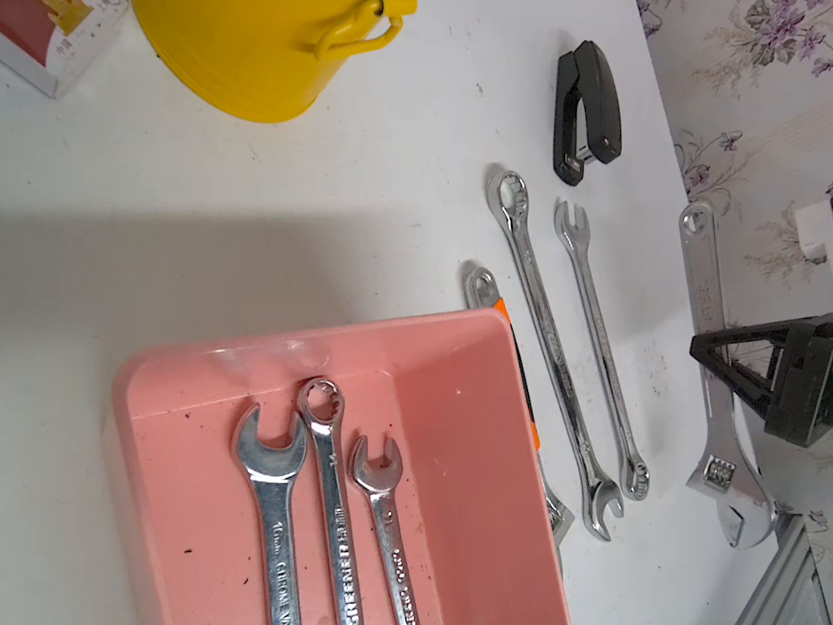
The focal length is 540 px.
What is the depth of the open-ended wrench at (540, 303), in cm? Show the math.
Real span ≈ 24.6 cm
Opposite edges: (501, 173), (604, 513)
Span in pixels = sqrt((604 - 501)^2 + (513 - 173)^2) = 355 px
Depth = focal length * real span / span in pixels = 540 * 24.6 / 355 = 37.4 cm
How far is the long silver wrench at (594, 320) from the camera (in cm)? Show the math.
Real span ≈ 23.6 cm
Opposite edges: (565, 201), (638, 501)
Span in pixels = sqrt((638 - 565)^2 + (501 - 201)^2) = 309 px
Depth = focal length * real span / span in pixels = 540 * 23.6 / 309 = 41.2 cm
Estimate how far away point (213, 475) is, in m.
0.23
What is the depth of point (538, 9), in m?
0.46
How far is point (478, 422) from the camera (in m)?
0.26
